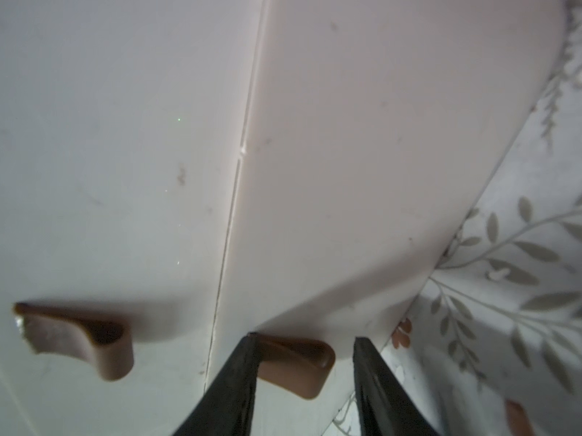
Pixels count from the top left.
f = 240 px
What's the range from the camera to the brown handle near (298,368)? 10.4 centimeters.
how far apart the brown handle near (298,368) and the surface at (111,343) 6.9 centimeters.
What distance is the surface at (550,210) from the camera at? 5.8 centimeters.
